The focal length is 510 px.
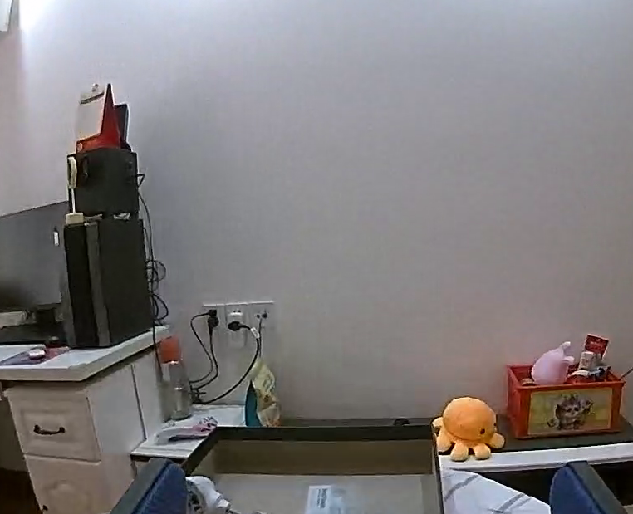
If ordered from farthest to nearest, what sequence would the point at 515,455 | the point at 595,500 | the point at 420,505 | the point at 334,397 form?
the point at 334,397 > the point at 515,455 > the point at 420,505 > the point at 595,500

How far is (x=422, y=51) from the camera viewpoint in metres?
1.495

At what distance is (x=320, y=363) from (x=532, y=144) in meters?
0.950

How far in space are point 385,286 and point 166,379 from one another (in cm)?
74.4

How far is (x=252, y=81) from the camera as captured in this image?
5.231 feet

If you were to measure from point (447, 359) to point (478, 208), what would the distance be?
474 millimetres

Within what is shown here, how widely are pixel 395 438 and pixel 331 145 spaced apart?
112.9 cm

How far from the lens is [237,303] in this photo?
5.347ft

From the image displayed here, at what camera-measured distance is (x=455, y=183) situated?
1.494 m

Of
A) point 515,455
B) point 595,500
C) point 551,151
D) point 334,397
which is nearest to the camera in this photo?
point 595,500

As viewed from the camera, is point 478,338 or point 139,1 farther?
point 139,1

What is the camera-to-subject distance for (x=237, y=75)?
160.3cm

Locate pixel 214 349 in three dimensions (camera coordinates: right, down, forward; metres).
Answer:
(-0.334, 0.293, 1.629)

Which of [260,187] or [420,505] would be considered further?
[260,187]

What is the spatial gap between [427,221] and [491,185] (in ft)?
0.738

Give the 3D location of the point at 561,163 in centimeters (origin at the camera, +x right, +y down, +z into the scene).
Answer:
(73.8, -30.6, 143.3)

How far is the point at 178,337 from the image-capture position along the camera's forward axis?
65.42 inches

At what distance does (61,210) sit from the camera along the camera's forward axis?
5.111ft

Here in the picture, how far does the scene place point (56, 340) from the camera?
1.434 m

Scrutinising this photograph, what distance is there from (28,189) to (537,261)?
1.850 m

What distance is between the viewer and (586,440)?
1187 millimetres

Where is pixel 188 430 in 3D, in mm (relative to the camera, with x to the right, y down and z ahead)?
(-374, 486, 1379)
